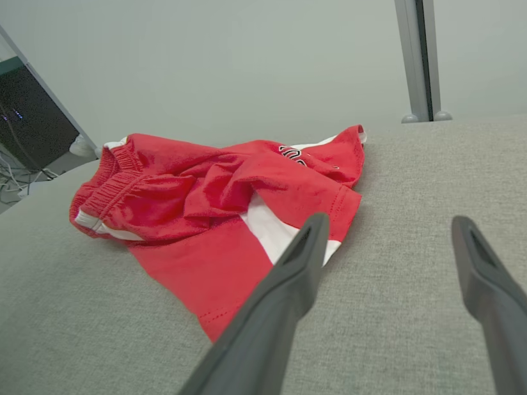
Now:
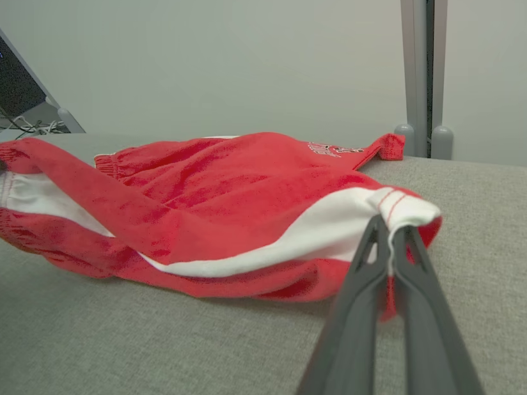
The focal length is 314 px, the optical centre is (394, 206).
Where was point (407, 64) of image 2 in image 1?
[406, 64]
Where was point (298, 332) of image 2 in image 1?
[379, 207]
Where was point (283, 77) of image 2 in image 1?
[303, 91]
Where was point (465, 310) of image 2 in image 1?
[486, 181]
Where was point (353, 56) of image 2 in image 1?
[361, 64]
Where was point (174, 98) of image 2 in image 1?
[207, 124]
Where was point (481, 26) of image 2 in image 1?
[462, 25]
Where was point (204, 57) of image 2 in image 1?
[234, 84]
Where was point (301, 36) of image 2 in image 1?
[317, 54]
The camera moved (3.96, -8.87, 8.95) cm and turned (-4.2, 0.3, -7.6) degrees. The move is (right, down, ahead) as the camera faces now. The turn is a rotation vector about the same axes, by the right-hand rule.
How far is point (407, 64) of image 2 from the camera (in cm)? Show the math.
Same point in image 1: (406, 64)
Lens distortion: small
With the camera's turn undone = (406, 64) rotated by (4.2, -0.3, 7.6) degrees = (426, 38)
Shift in y = 38 - 64 = -26 px
Pixels from centre = 38 - 206 = -168 px
Depth = (focal length * move down - pixels from centre * move ahead) / shift = (314 * (-8.87) - (-168) * 8.95) / (-26) = (-2785.18 - (-1503.6)) / (-26) = -1281.58 / (-26) = 49.3 cm
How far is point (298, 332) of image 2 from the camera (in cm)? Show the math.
Same point in image 1: (379, 207)
Lens distortion: small
With the camera's turn undone = (379, 207) rotated by (4.2, -0.3, 7.6) degrees = (379, 182)
Shift in y = 182 - 332 = -150 px
Pixels from centre = 182 - 206 = -24 px
Depth = (focal length * move down - pixels from centre * move ahead) / shift = (314 * (-8.87) - (-24) * 8.95) / (-150) = (-2785.18 - (-214.8)) / (-150) = -2570.38 / (-150) = 17.1 cm
